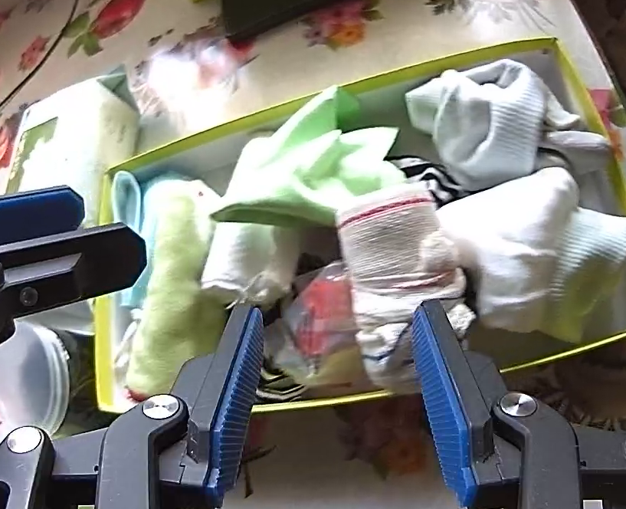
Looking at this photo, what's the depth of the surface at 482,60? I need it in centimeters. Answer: Approximately 21.8 cm.
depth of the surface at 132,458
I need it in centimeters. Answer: 7.0 cm from the camera.
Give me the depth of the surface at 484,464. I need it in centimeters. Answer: Around 7.3 cm.
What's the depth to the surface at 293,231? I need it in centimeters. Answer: Approximately 21.9 cm.
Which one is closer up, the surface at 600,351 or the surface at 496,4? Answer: The surface at 600,351 is nearer the lens.
